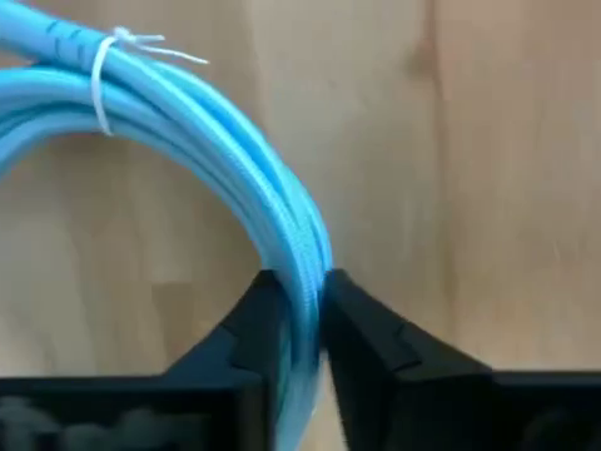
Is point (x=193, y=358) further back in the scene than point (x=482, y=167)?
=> No.
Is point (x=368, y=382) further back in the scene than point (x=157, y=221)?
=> No.
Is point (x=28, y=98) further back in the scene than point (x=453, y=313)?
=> No.
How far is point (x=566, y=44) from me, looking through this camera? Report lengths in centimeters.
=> 9.8cm.
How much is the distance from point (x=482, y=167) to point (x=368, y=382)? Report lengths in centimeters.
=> 6.5cm.
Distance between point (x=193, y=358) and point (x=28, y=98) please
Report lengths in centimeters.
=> 7.0cm.
